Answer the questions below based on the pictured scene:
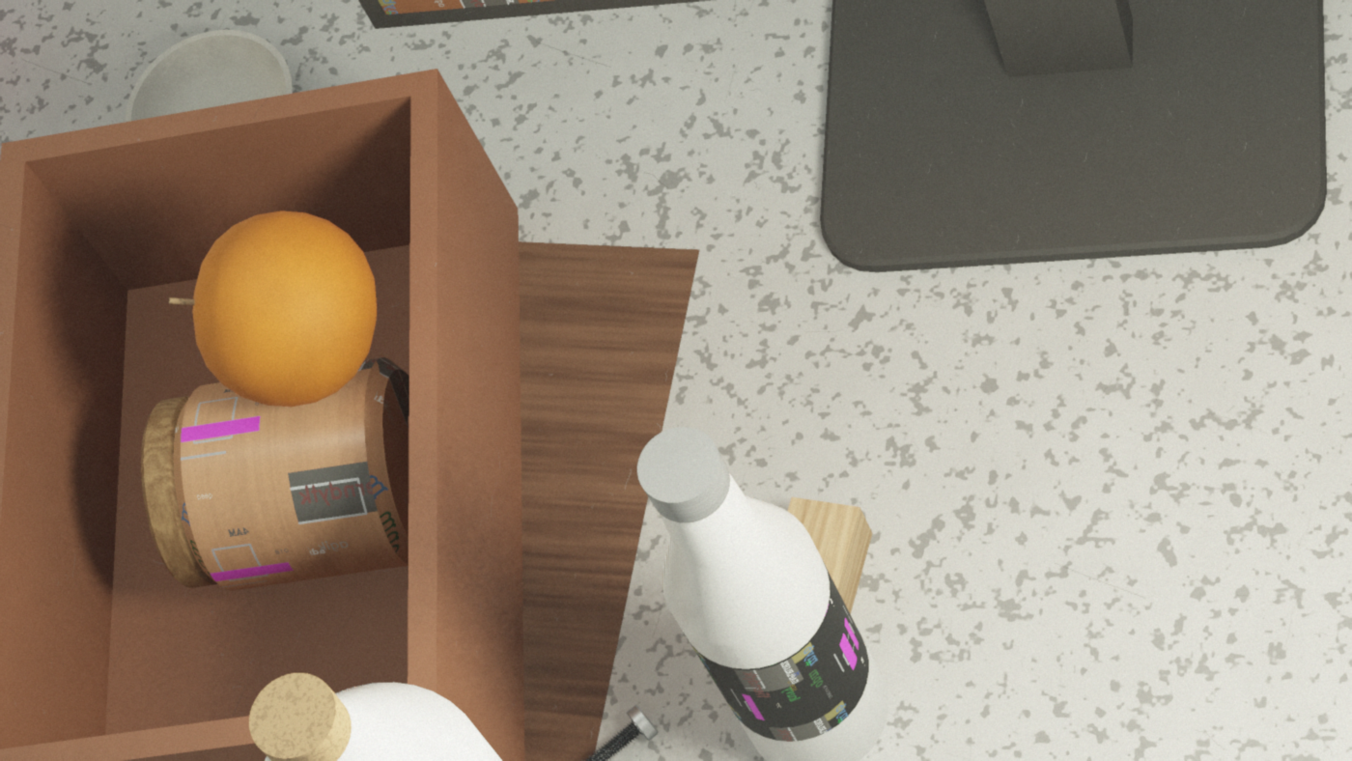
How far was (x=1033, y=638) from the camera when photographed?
1.423 metres

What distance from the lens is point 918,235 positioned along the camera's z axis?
4.964 ft

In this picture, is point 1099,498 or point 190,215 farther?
point 190,215

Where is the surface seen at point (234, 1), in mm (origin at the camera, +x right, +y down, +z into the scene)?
(-214, -183, 1682)

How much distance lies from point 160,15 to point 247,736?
1.532 feet

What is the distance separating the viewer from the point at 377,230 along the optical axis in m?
1.574

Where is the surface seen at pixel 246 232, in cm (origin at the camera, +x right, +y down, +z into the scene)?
(-17.5, -6.0, 141.7)

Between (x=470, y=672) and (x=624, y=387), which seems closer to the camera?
(x=470, y=672)

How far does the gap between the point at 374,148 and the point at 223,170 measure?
0.069 m

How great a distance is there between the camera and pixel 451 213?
4.820ft

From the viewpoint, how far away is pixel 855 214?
152.6 cm

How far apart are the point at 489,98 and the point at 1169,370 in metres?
0.356

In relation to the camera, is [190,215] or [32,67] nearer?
[190,215]

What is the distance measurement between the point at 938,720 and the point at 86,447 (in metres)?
0.401

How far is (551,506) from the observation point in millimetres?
1508

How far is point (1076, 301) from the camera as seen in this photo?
1490 millimetres

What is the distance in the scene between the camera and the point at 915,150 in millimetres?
1533
